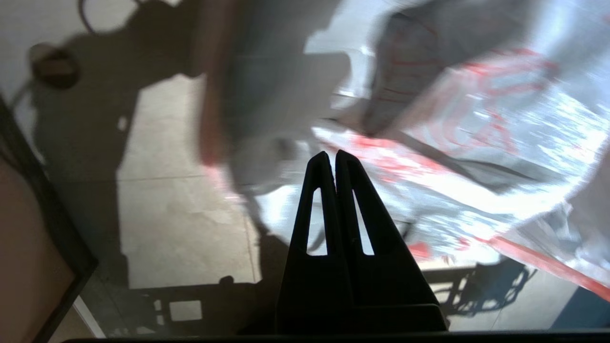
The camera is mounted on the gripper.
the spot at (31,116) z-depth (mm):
444
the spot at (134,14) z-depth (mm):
386
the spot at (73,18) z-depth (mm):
383
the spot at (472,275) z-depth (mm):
716
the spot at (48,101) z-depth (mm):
435
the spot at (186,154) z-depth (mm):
493
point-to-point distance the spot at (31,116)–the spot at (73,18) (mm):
165
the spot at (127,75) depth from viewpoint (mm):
424
